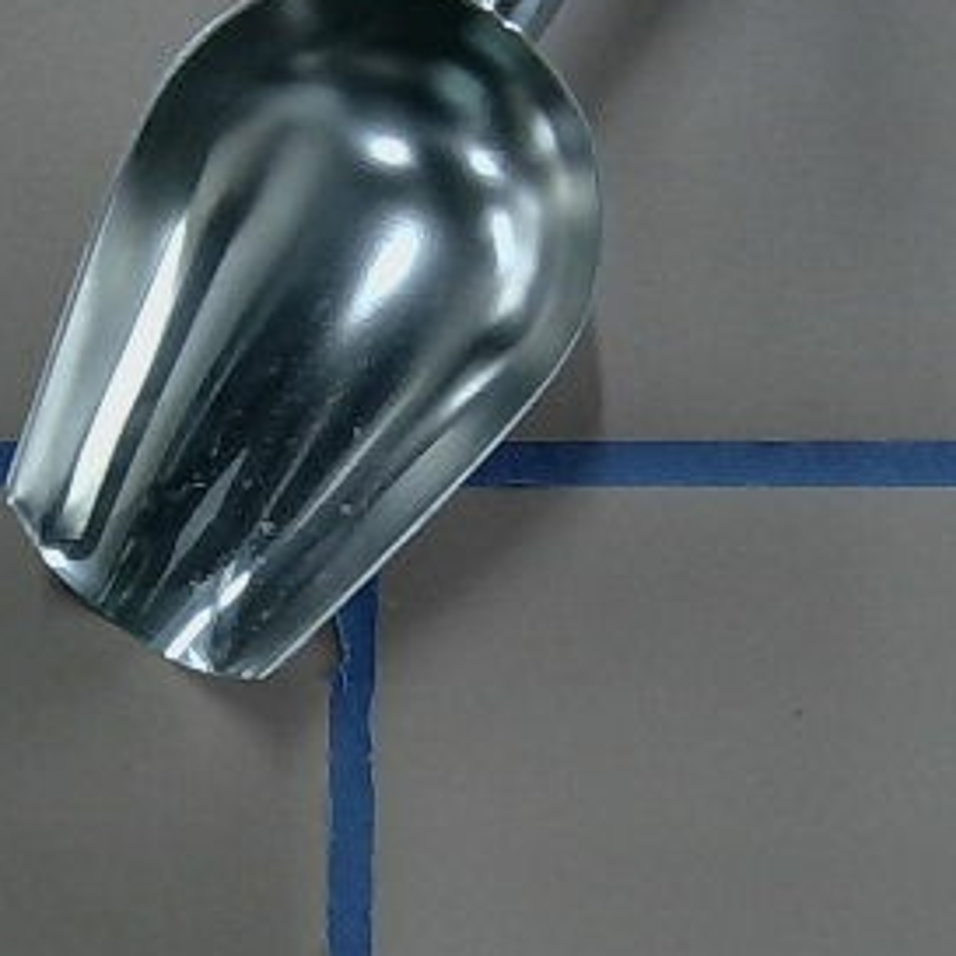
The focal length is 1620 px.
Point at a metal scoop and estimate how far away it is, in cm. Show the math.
Pixel: (302, 316)
Opposite edges: (161, 87), (598, 257)
Span in the image = √((598 − 161)² + (257 − 87)²) = 469 px
Physical span ≈ 9.5 cm
Distance from the camera = focal length × physical span / span in the image = 1620 × 9.5 / 469 = 32.8 cm
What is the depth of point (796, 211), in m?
0.35
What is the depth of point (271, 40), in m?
0.32
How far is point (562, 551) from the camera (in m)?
0.35
